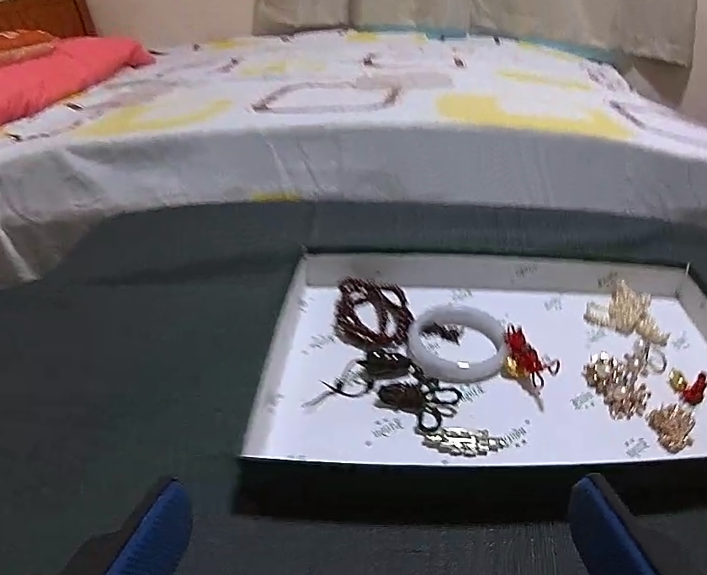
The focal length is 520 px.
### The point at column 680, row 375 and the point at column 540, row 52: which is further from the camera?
The point at column 540, row 52

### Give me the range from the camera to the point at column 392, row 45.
4.8 feet

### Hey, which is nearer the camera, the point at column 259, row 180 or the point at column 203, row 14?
The point at column 259, row 180

